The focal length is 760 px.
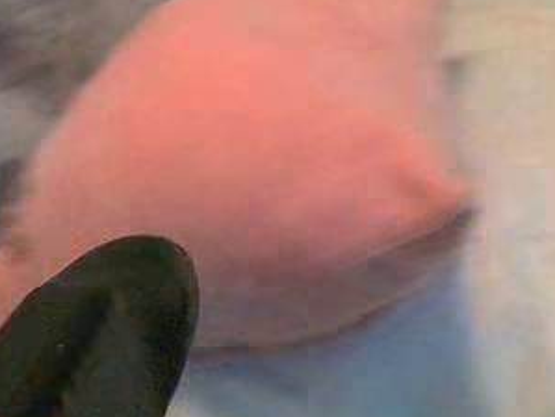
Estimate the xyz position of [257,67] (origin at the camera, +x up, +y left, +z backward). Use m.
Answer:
(0.071, 0.009, -0.382)

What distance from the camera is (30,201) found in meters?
0.40

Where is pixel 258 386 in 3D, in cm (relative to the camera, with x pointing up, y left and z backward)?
(-9.3, 0.9, -40.0)

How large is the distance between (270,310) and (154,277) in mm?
257

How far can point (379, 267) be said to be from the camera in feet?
1.03

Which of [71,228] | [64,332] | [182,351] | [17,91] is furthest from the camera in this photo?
[17,91]

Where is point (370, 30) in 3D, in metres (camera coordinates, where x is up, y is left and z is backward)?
(0.100, -0.052, -0.418)

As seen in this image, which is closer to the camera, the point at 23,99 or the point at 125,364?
the point at 125,364

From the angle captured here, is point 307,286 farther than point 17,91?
No

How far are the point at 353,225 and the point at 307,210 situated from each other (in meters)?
0.02

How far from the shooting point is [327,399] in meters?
0.39

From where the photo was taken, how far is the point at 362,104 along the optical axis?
1.127 feet

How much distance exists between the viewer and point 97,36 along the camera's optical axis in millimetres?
548

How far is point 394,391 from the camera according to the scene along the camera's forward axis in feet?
1.25

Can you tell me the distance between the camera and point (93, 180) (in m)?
0.38

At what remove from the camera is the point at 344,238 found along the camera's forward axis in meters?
0.32

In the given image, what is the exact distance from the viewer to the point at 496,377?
0.37 meters

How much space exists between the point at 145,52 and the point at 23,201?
104 millimetres

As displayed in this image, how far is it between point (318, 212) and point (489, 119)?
27.8 centimetres

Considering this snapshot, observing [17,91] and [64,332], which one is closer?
[64,332]

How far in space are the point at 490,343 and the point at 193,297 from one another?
308 millimetres

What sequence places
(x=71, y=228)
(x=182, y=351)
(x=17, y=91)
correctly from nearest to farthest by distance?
(x=182, y=351)
(x=71, y=228)
(x=17, y=91)

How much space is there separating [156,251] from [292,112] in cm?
25.8
